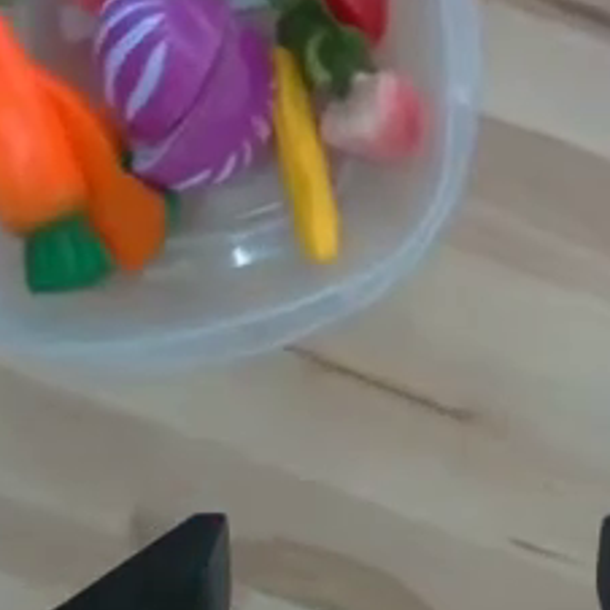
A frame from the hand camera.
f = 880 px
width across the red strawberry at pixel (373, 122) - 1.2 inches.
